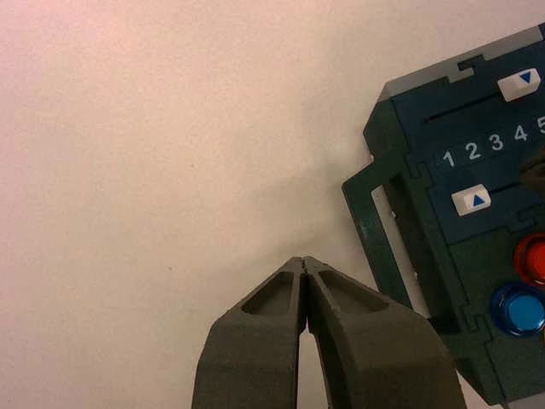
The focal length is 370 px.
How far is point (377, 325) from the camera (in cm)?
8.3
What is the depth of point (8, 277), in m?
0.35
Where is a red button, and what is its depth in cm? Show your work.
Location: (542, 257)
Edges: (543, 233), (543, 285)
Span in the image = 285 - 233 = 52 px
Real span: about 3.1 cm
Depth = focal length * real span / span in the image = 370 * 3.1 / 52 = 22.1 cm
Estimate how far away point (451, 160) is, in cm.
22.6
